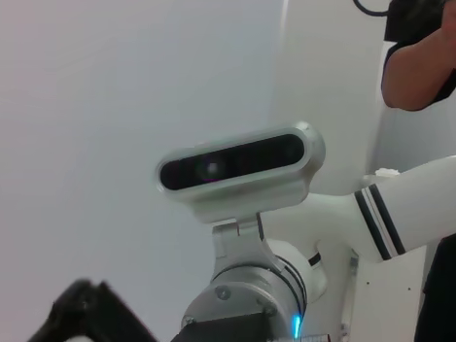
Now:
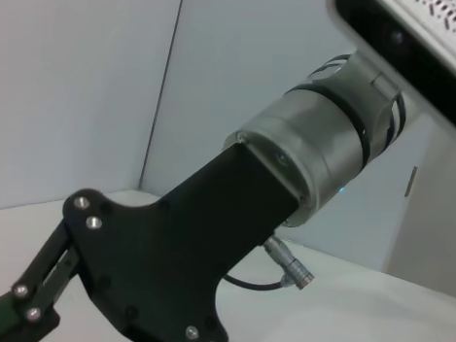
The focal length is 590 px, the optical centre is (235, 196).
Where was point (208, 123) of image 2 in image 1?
[3, 267]
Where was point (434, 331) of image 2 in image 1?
out of view
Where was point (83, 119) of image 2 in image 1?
out of view
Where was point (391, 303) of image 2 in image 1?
out of view
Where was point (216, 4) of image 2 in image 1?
out of view
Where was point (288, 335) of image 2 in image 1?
out of view
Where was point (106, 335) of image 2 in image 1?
out of view
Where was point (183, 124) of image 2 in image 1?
out of view
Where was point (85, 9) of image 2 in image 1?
out of view
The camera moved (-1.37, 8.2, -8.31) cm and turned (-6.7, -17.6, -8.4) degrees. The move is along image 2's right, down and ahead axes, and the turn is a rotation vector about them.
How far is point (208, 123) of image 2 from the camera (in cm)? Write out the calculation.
Same point in image 1: (3, 267)
Lens distortion: small
Without the rotation = (3, 267) rotated by (6.7, 17.6, 8.4) degrees = (193, 176)
Parallax in y = 176 - 123 = 53 px
Pixels from centre = 176 - 196 = -20 px
Depth = (focal length · move down - pixels from centre · move ahead) / parallax = (590 · 8.2 - (-20) · (-8.31)) / 53 = (4838 - 166.2) / 53 = 4671.8 / 53 = 88.1 cm
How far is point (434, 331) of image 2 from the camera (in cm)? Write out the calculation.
Same point in image 1: out of view, so can't triangulate
Depth by eye ≈ 63.5 cm
